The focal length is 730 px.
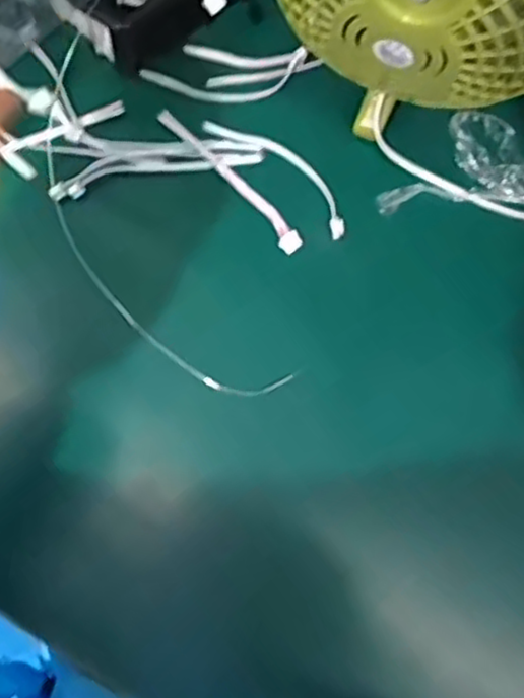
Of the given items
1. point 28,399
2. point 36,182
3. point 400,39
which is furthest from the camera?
point 36,182

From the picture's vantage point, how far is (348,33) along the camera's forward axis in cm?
40.8

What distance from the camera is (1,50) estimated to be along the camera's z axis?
0.509 m

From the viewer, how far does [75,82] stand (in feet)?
1.672

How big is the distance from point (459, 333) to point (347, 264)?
0.088 meters

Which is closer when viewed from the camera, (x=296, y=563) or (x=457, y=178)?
(x=296, y=563)

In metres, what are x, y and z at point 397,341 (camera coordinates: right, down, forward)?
(0.091, -0.006, 0.497)

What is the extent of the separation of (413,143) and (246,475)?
0.256 metres

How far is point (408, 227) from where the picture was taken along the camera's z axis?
498 mm

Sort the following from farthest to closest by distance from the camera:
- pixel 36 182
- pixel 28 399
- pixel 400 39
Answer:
1. pixel 36 182
2. pixel 28 399
3. pixel 400 39

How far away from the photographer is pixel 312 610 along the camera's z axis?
17.87 inches

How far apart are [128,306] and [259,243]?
0.098 meters

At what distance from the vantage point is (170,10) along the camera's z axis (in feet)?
1.698

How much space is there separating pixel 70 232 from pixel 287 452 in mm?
204

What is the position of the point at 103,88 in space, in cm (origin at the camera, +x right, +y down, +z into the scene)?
(-11.4, -18.6, 50.8)

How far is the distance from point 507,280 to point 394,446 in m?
0.136

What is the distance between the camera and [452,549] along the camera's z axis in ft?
1.541

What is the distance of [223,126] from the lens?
0.508 m

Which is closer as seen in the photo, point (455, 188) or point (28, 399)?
point (28, 399)

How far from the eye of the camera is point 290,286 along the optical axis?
0.489 meters

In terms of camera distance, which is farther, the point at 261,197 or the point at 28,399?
the point at 261,197

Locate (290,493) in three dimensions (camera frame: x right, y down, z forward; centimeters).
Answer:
(1.8, 9.2, 47.3)

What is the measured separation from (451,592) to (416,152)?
0.955ft
